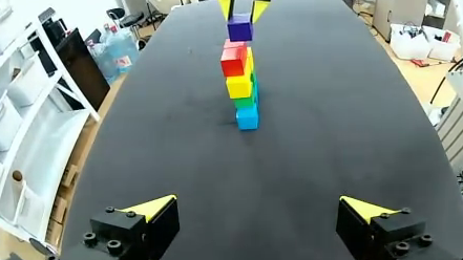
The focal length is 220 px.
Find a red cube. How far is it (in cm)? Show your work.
Pixel: (233, 57)
Edges: (233, 47), (233, 76)
Size in pixels = 76 − 47 = 29 px
Real size ≈ 4.2 cm
Depth = focal length × real size ÷ size in pixels = 220 × 4.2 ÷ 29 = 31.9 cm
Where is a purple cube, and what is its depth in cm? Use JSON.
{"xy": [240, 29], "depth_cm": 28.0}
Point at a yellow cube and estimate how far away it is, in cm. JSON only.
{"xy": [238, 85], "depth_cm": 31.4}
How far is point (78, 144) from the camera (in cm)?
140.4
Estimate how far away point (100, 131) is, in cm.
40.1
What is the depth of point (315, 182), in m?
0.295
